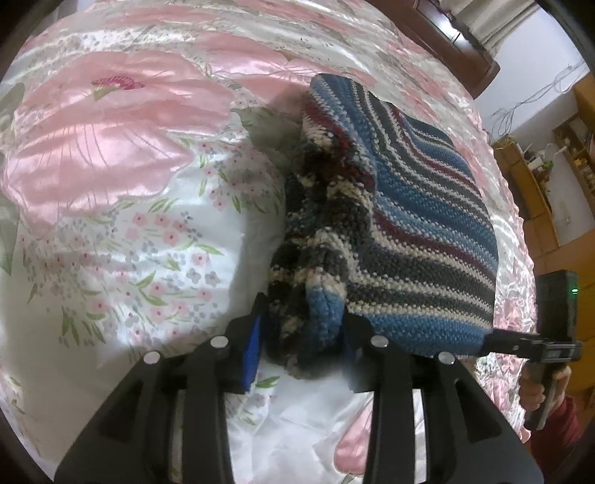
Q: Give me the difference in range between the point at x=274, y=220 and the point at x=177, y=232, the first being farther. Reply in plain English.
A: Along the optical axis, the point at x=274, y=220 is offset behind the point at x=177, y=232 by 37 mm.
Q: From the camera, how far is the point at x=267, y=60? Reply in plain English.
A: The point at x=267, y=60 appears at a camera distance of 186 mm.
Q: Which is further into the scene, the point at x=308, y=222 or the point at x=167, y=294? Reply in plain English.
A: In this photo, of the point at x=308, y=222 and the point at x=167, y=294, the more distant one is the point at x=308, y=222.
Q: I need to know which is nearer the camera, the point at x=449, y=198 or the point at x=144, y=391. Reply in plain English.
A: From the camera's viewpoint, the closer of the point at x=449, y=198 and the point at x=144, y=391 is the point at x=144, y=391.
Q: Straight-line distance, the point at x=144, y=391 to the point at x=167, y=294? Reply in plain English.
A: Taking depth into account, the point at x=144, y=391 and the point at x=167, y=294 are 49 mm apart.
